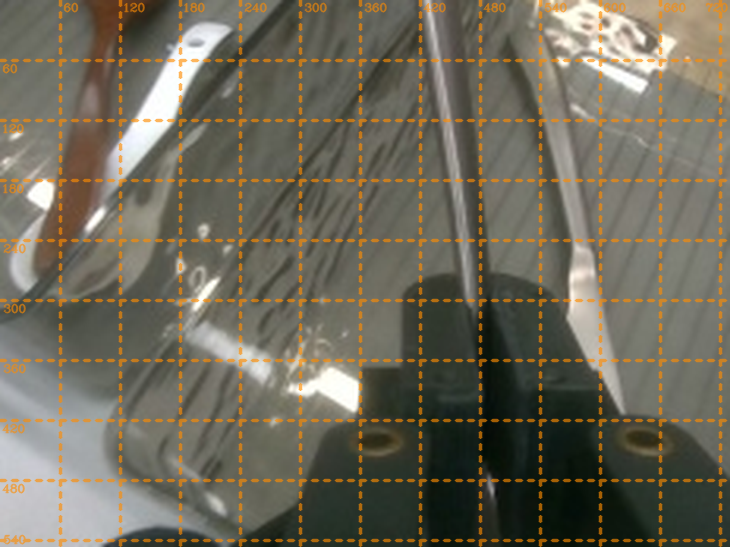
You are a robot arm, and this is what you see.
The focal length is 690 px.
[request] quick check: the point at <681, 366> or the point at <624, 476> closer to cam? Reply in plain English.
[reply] The point at <624, 476> is the nearer one.
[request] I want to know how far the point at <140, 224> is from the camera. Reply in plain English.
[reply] It's about 18 centimeters away.
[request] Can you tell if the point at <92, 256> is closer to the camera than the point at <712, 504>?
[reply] no
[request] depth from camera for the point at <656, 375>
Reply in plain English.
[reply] I'd say 23 centimeters.
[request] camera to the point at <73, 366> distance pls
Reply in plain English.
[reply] Around 20 centimeters.
